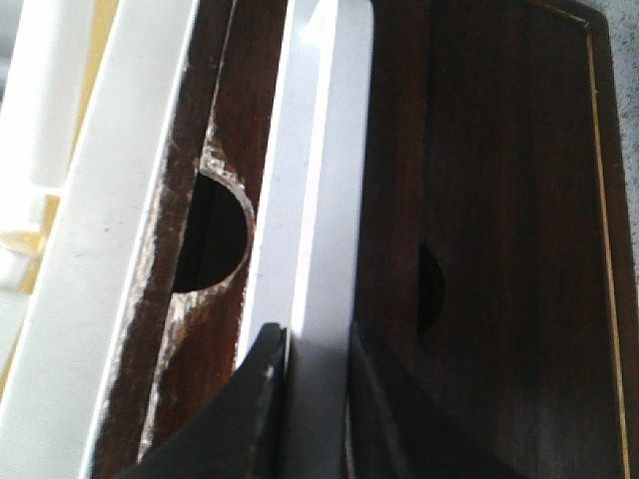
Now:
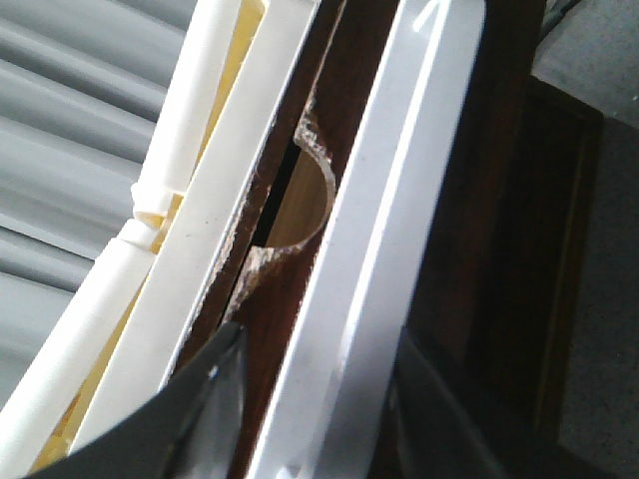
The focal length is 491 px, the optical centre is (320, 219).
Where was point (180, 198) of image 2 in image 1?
[56, 199]
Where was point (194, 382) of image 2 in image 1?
on the gripper
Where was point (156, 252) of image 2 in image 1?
[30, 291]
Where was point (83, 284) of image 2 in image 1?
out of view
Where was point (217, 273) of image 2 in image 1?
[134, 308]
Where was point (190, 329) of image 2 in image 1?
[107, 405]
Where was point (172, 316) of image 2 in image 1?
[74, 388]
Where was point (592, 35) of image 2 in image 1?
out of view
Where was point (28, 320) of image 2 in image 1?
out of view
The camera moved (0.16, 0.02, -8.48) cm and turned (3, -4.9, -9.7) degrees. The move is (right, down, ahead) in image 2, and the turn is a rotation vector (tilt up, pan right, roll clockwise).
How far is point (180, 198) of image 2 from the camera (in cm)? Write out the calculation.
Same point in image 1: (56, 199)
Lens distortion: small
Without the rotation = (56, 199) rotated by (-3, 4.9, 9.7) degrees = (113, 186)
Parallax in x = 113 - 180 = -67 px
Pixels from centre = 113 - 320 = -207 px
Depth = (focal length * move right - pixels from centre * move ahead) / parallax = (491 * 0.16 - (-207) * (-8.48)) / (-67) = (78.56 - 1755.36) / (-67) = -1676.8 / (-67) = 25.0 cm
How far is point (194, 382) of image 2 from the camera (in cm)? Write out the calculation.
Same point in image 1: it moves with the camera, so can't triangulate
Depth ≈ 8.5 cm
